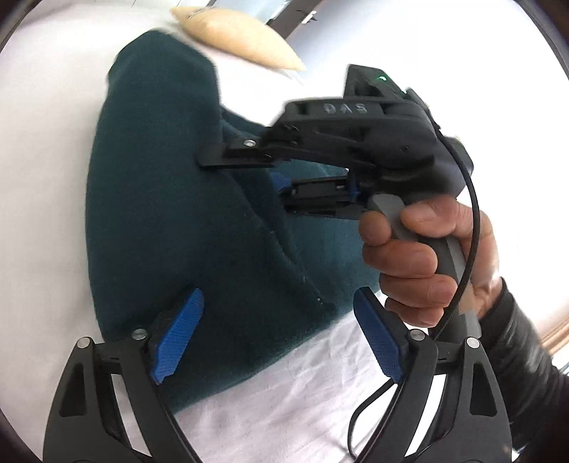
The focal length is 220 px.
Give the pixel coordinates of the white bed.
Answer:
[43,150]

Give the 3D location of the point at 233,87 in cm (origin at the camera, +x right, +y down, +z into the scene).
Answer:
(-10.0, -31.9, 41.8)

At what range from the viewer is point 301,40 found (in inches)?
69.34

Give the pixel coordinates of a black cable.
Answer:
(473, 199)

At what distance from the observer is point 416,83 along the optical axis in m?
1.11

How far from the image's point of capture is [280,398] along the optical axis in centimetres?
14.7

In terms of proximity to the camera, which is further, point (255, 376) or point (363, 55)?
point (363, 55)

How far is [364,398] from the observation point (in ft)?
0.62

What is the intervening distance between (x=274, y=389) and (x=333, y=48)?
2.40 metres

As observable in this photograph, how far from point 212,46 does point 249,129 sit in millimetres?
502

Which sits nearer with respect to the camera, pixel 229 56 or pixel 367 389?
pixel 367 389

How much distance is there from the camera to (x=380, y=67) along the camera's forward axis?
50.67 inches

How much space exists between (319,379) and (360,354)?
0.08 meters

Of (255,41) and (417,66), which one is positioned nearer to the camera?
(255,41)

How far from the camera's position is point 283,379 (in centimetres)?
15.9

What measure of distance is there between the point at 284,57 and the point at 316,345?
87.6 centimetres

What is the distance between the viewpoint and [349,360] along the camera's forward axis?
215 millimetres

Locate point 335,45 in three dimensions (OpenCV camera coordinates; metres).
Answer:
(0.557, -1.776, 1.520)

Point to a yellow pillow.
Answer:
(242,39)

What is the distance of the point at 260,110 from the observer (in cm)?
42.3

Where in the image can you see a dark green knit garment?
[171, 221]
